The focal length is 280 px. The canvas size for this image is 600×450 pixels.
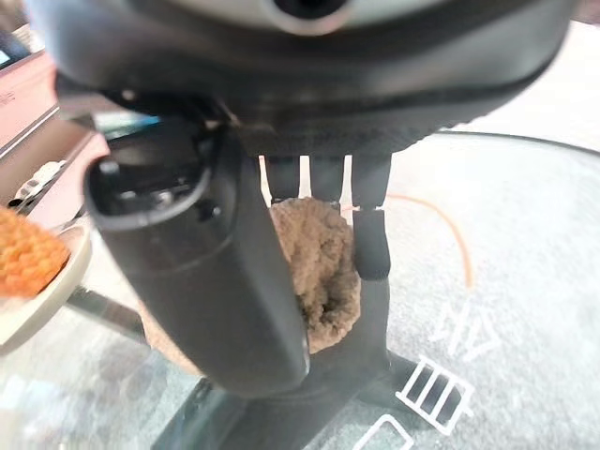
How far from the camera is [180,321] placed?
68mm

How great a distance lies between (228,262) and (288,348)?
3.5 cm

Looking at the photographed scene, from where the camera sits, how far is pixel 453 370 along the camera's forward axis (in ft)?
0.42

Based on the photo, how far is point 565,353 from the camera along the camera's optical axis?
11.5 centimetres

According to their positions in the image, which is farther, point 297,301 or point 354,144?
point 297,301

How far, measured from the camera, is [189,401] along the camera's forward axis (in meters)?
0.18

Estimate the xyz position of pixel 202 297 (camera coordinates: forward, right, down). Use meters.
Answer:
(0.065, -0.023, 0.014)

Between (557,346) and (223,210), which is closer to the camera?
(223,210)

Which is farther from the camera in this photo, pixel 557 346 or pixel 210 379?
pixel 557 346

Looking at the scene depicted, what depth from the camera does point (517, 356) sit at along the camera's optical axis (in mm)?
123

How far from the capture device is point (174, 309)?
0.217ft

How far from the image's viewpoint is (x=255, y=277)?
68mm

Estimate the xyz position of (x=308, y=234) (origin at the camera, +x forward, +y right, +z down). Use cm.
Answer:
(10.6, 0.3, 0.0)

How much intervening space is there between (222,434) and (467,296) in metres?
0.15

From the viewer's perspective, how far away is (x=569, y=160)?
5.86 inches

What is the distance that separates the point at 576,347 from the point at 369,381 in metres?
0.09

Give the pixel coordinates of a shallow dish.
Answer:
[43, 300]

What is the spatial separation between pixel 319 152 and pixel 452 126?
0.03 metres
